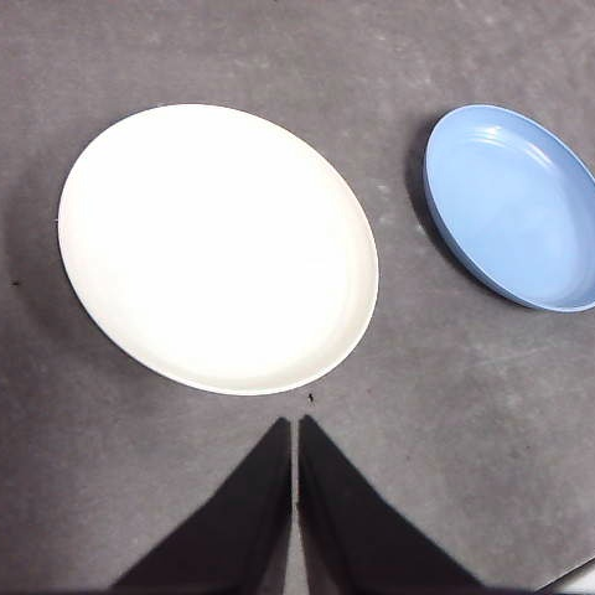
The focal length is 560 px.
Estimate the straight-line distance from the gripper tips to the white plate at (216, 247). No need to be exact.
around 10 in
